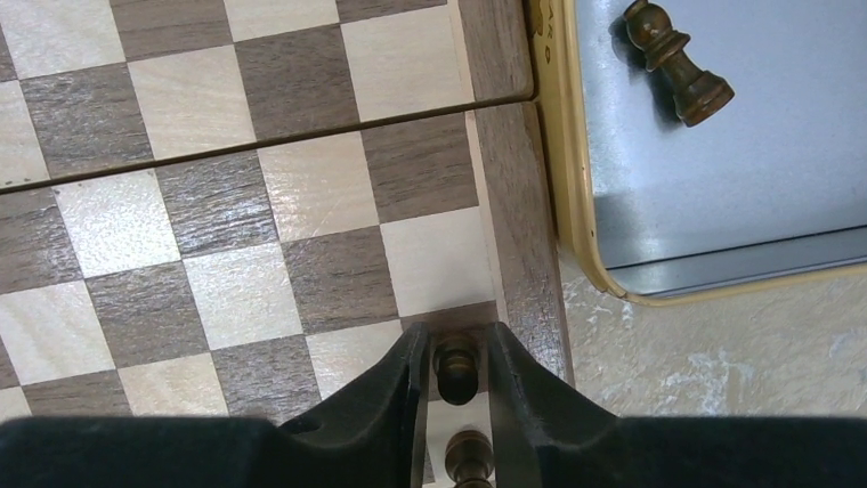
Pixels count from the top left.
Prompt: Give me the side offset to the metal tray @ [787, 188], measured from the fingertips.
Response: Looks like 11.7cm right.

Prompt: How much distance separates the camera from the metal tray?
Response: Estimated at 17.5cm.

